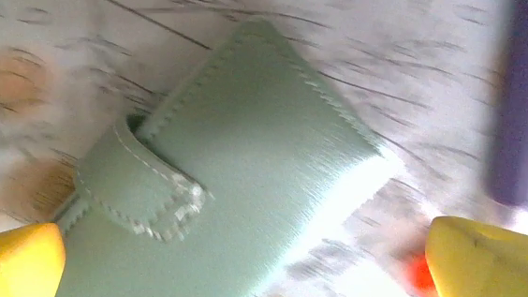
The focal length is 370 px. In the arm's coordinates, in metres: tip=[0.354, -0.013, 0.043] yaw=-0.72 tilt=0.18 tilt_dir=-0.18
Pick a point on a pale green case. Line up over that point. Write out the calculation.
Pale green case: at (226, 190)
Going straight down, the gripper lands at: (234, 199)
Gap right in the image ≈ -0.003 m
Gap up in the image ≈ 0.003 m
Image right, in the arm's axes = (cos(yaw), sin(yaw)) = (cos(-0.72), sin(-0.72)) = (0.752, -0.659)
Image up, in the arm's axes = (-sin(yaw), cos(yaw)) = (0.659, 0.752)
Move = gap right × image right + gap up × image up = -0.003 × (0.752, -0.659) + 0.003 × (0.659, 0.752) = (0.000, 0.004) m
Goal = tip + move = (0.354, -0.013) + (0.000, 0.004) = (0.354, -0.009) m
Distance to move = √(0.000² + 0.004²) = 0.004 m
Lined up before the move (within 0.02 m)? 0.004 < 0.02, so yes
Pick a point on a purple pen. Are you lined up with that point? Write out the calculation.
Purple pen: at (515, 106)
Going straight down, the gripper lands at: (234, 199)
Gap right in the image ≈ 0.101 m
Gap up in the image ≈ 0.018 m
Image right, in the arm's axes = (cos(yaw), sin(yaw)) = (cos(-0.72), sin(-0.72)) = (0.752, -0.659)
Image up, in the arm's axes = (-sin(yaw), cos(yaw)) = (0.659, 0.752)
Move = gap right × image right + gap up × image up = 0.101 × (0.752, -0.659) + 0.018 × (0.659, 0.752) = (0.088, -0.053) m
Goal = tip + move = (0.354, -0.013) + (0.088, -0.053) = (0.442, -0.066) m
Distance to move = √(0.088² + (-0.053)²) = 0.103 m
Lined up (within 0.02 m)? 0.103 ≥ 0.02, so no
